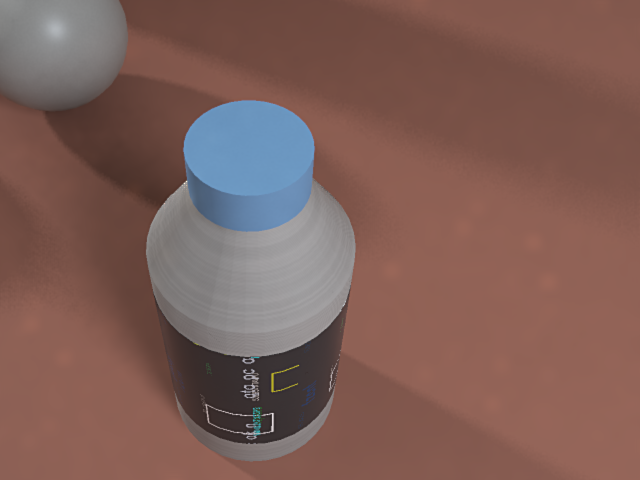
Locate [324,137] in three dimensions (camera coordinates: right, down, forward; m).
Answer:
(0.002, -0.046, 0.353)

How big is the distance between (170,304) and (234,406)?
0.150ft

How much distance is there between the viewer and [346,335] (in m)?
0.293

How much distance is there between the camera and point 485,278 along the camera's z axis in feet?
1.023

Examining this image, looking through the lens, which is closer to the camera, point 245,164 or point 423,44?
point 245,164

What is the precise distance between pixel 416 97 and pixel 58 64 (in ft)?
0.529

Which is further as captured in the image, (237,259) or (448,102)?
(448,102)

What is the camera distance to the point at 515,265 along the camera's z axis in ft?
1.038

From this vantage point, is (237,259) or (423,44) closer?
(237,259)

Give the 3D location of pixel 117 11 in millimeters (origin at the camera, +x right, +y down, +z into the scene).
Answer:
(-84, -95, 328)

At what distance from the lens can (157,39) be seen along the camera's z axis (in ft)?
1.270

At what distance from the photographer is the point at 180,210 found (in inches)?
7.66

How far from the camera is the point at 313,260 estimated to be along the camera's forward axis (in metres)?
0.194

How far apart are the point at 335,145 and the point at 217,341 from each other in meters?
0.169

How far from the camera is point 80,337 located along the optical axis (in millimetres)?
286

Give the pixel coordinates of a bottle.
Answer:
(251, 283)

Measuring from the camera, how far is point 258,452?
256 millimetres

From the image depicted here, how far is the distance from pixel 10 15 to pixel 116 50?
1.72 inches
